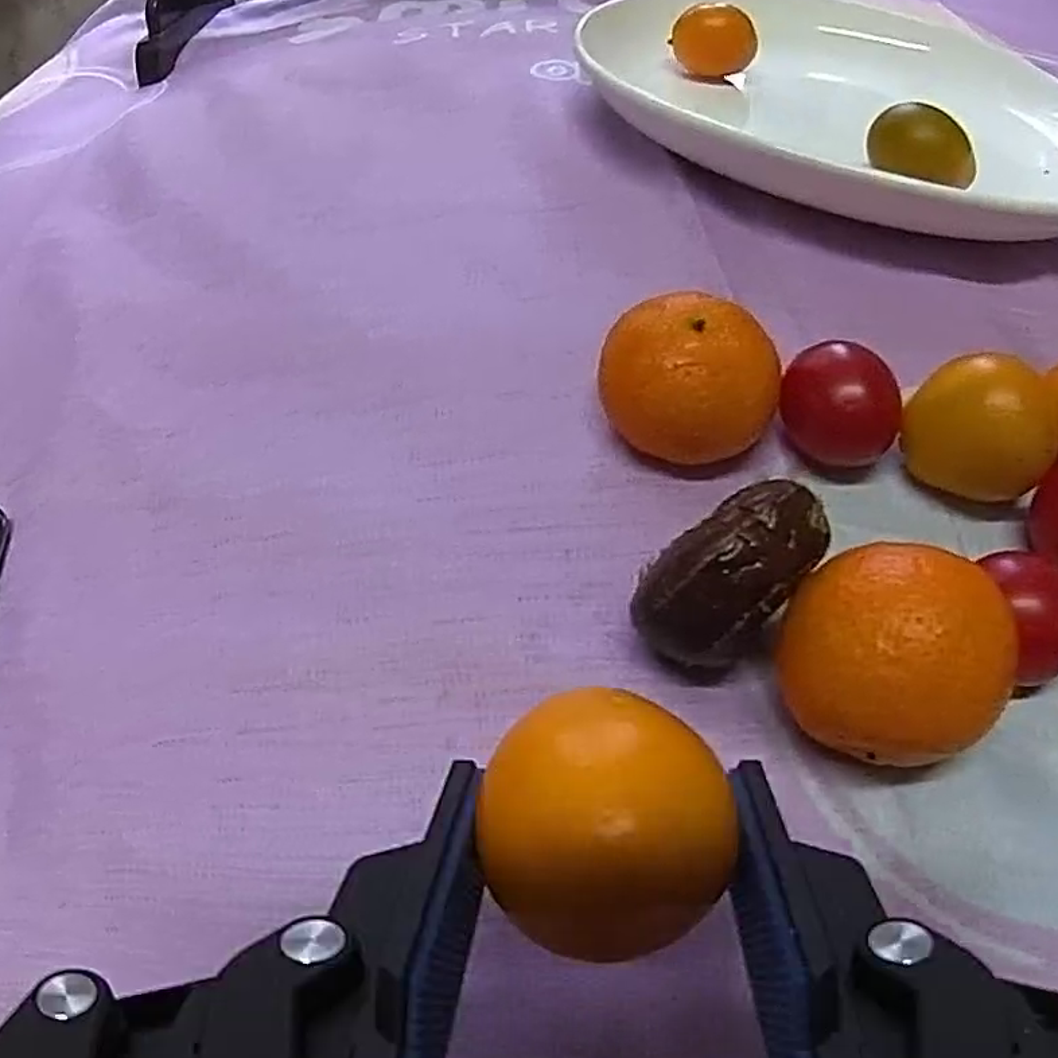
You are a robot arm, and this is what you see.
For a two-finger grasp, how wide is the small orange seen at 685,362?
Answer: 4.3 cm.
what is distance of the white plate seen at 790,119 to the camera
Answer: 30.9 cm.
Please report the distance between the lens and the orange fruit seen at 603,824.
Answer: 9.5 cm.
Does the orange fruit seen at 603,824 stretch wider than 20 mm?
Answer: Yes.
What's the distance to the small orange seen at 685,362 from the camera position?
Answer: 18.0 cm.
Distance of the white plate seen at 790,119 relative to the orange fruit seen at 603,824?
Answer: 32.3 cm.
